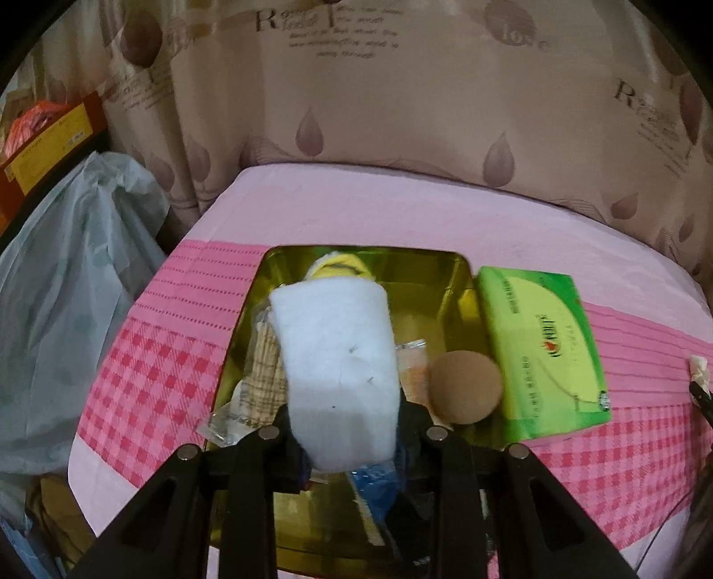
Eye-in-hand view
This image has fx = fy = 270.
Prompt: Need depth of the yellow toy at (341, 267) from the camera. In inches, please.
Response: Approximately 7.5 inches.

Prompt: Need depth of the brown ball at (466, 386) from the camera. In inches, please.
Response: Approximately 5.2 inches.

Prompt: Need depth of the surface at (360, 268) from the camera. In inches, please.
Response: Approximately 7.7 inches.

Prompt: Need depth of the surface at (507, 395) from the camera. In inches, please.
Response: Approximately 5.3 inches.

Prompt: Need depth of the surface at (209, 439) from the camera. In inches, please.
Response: Approximately 5.0 inches.

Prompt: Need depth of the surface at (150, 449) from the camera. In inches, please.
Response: Approximately 6.4 inches.

